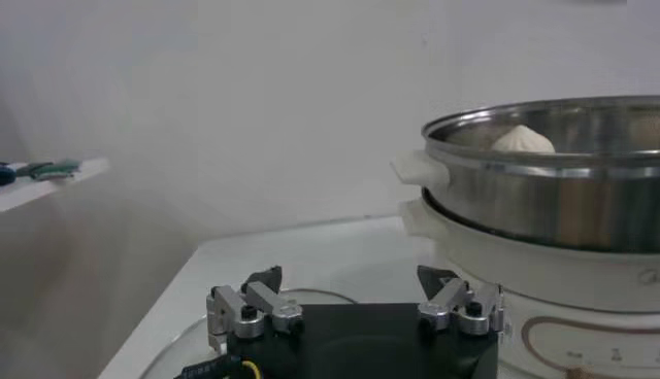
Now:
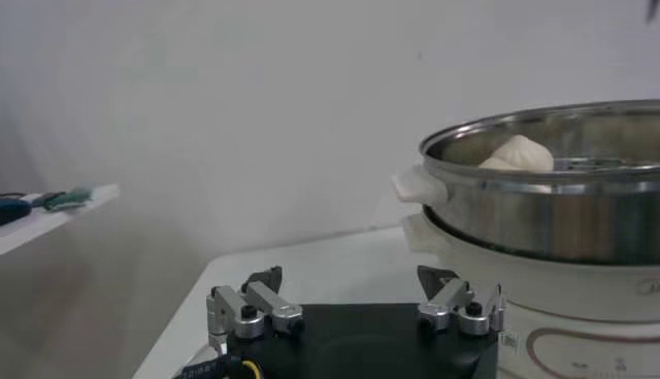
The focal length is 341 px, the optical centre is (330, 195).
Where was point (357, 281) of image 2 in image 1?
[349, 268]
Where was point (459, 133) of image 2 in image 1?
[462, 121]
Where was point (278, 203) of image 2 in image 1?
[273, 187]
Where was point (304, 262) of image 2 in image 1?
[297, 247]
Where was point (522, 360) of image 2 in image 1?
[516, 349]
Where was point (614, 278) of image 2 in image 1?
[615, 266]
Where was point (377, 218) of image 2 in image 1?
[373, 208]
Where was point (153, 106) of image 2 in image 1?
[148, 81]
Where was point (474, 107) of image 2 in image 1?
[476, 99]
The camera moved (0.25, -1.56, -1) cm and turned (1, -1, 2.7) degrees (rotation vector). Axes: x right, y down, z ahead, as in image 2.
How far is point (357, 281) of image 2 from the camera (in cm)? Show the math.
Match in image 1: (349, 268)
Lens distortion: small
Without the rotation = (349, 268) rotated by (-1, 1, -2.7) degrees = (359, 273)
Shift in y = 273 - 281 = -8 px, too small to triangulate
Depth ≈ 54.0 cm
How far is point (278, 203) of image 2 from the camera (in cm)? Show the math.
Match in image 1: (273, 187)
Lens distortion: small
Without the rotation = (273, 187) rotated by (-1, 1, -2.7) degrees = (279, 196)
Shift in y = 196 - 203 = -7 px, too small to triangulate
Depth ≈ 70.0 cm
